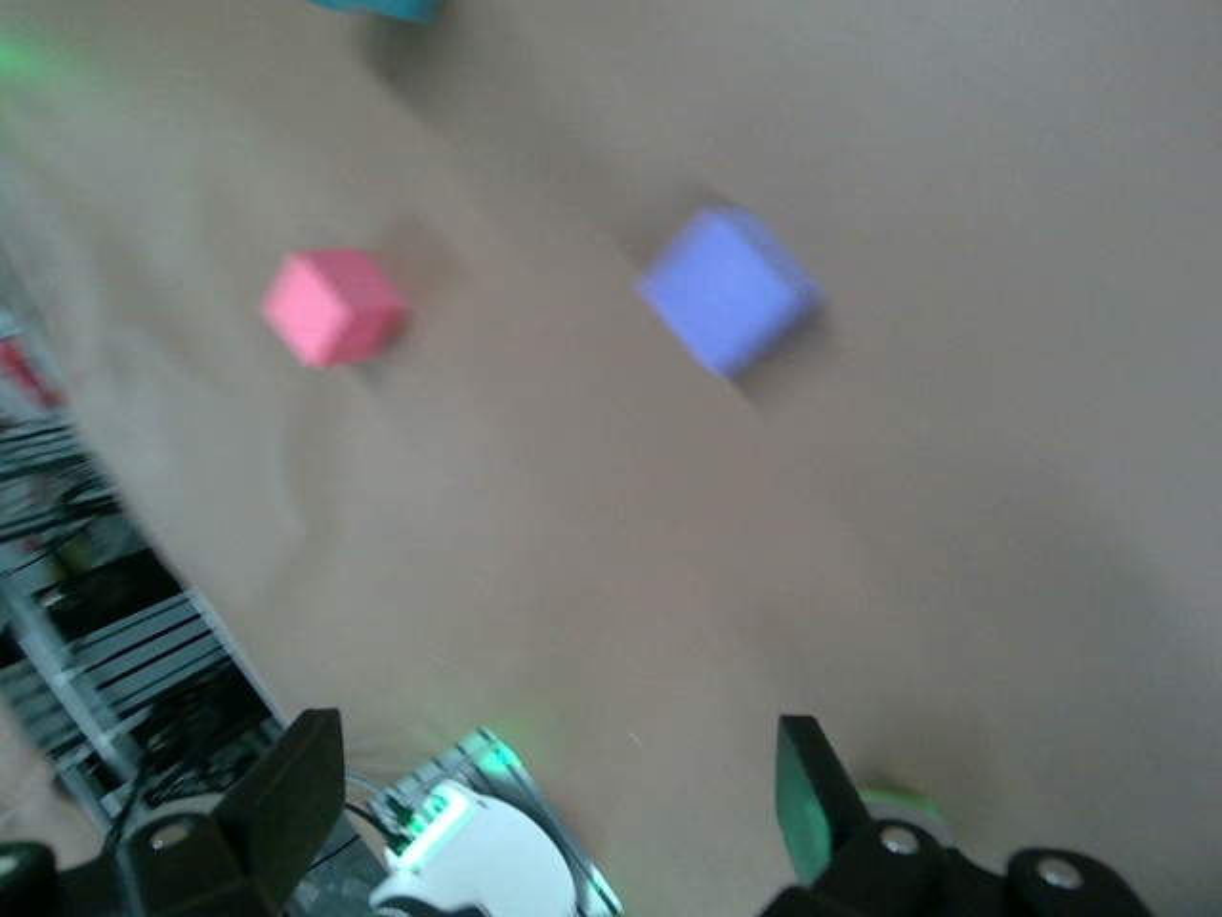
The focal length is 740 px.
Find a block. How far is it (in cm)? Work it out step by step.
Position in the image: (333, 306)
Endpoints: (291, 254), (371, 354)
Size in pixels = sqrt((371 - 291)^2 + (354 - 254)^2) = 128 px
Actual size ≈ 9.0 cm
Distance from the camera = focal length * actual size / size in pixels = 740 * 9.0 / 128 = 52.0 cm
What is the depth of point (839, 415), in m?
0.431
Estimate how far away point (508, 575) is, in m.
0.580
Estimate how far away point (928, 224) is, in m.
0.382
